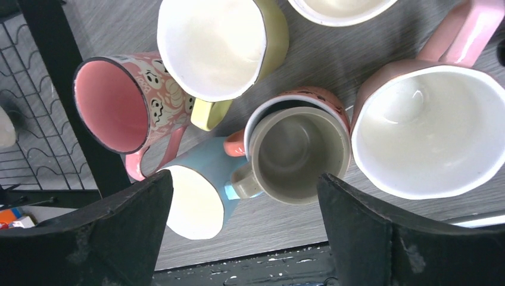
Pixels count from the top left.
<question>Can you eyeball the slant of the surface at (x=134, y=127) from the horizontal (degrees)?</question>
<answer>50°</answer>
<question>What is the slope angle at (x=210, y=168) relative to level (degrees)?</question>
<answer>90°</answer>
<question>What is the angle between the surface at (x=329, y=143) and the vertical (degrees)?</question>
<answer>45°</answer>
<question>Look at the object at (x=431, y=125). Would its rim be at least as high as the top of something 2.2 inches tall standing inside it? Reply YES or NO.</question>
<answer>YES</answer>
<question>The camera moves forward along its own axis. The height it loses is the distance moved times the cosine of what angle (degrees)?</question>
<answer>30°</answer>
